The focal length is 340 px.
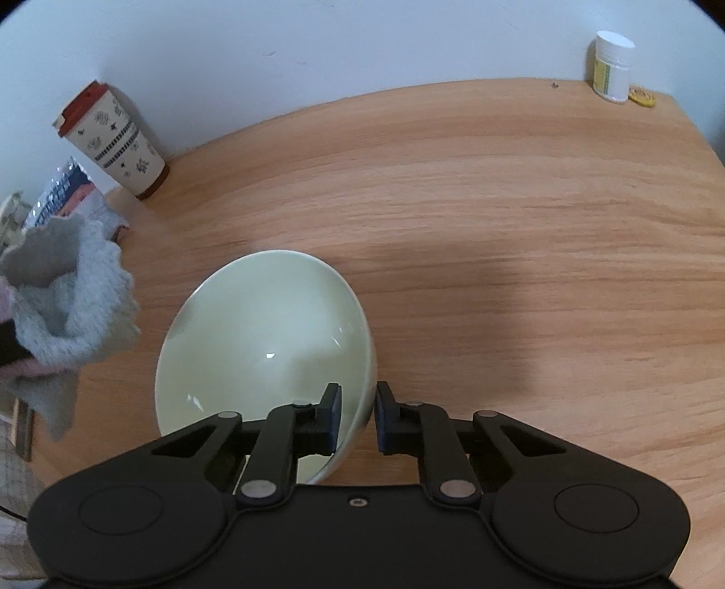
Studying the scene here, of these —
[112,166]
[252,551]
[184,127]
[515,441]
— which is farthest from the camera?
[184,127]

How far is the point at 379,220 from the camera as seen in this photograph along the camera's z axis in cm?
23.3

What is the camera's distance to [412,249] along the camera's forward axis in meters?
0.21

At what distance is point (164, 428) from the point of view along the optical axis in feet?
0.43

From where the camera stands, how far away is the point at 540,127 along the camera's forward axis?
0.736 feet

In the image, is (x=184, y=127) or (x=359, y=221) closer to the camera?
(x=359, y=221)

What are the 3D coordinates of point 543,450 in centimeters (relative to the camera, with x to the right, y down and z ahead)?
(4.4, 3.4, 7.0)

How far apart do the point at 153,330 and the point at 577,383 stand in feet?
1.07

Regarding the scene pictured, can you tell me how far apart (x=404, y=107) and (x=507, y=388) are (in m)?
0.27

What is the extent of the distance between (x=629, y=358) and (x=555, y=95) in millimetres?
254

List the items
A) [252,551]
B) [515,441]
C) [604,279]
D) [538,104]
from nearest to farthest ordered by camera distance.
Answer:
[252,551], [515,441], [604,279], [538,104]

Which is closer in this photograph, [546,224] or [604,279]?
[604,279]

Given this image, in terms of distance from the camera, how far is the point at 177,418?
13.9 cm

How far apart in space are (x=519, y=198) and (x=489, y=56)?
179 millimetres

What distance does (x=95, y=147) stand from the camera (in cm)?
27.6

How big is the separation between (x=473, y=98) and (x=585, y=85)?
5.12 inches

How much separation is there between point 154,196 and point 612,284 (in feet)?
1.66

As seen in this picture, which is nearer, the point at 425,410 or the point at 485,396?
the point at 425,410

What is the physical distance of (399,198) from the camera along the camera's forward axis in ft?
0.77

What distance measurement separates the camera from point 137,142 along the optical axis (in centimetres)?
32.2

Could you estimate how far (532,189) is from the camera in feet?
0.67

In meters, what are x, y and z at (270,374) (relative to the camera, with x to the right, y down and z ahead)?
(-0.048, 0.032, 0.167)

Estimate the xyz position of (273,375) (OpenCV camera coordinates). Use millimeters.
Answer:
(-47, 32, 167)
